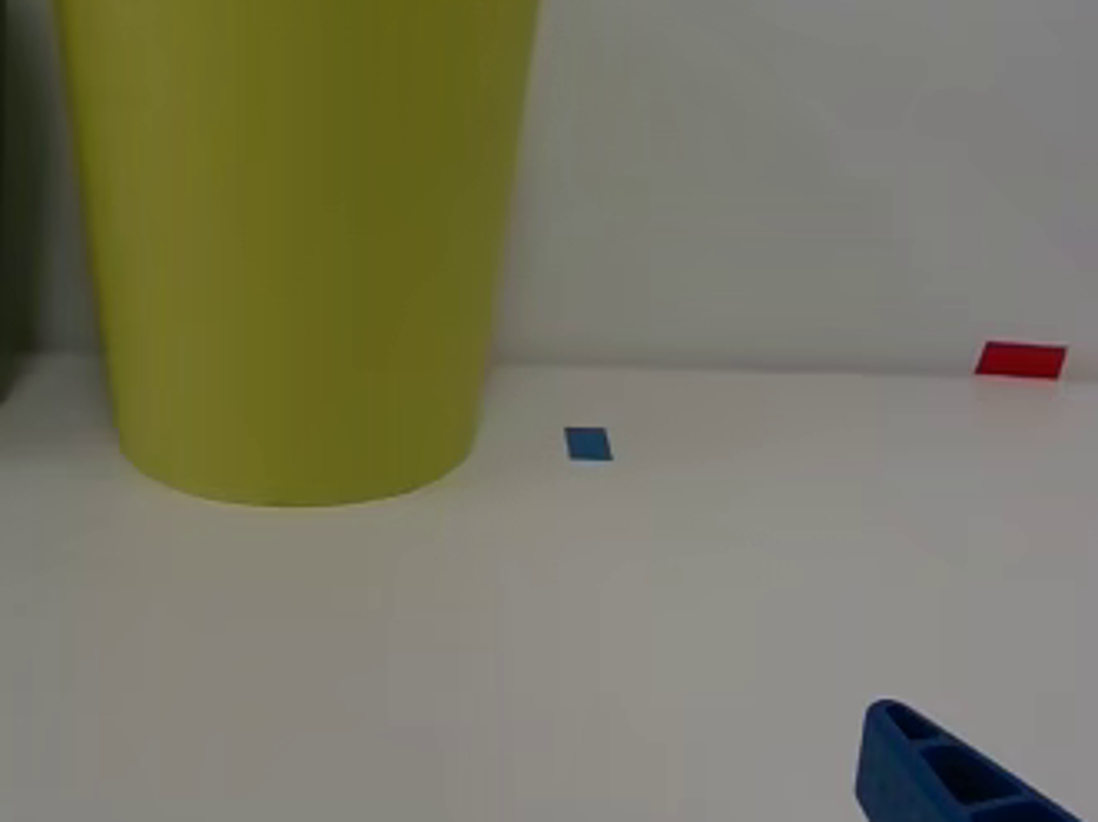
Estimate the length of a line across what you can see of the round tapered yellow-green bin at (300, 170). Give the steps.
Actual size ≈ 16.3 cm
Edges: (85, 191), (506, 203)
Apparent size = √((506 − 85)² + (203 − 191)²) = 421 px
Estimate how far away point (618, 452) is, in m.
0.576
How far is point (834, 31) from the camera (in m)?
0.624
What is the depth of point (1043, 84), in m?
0.634
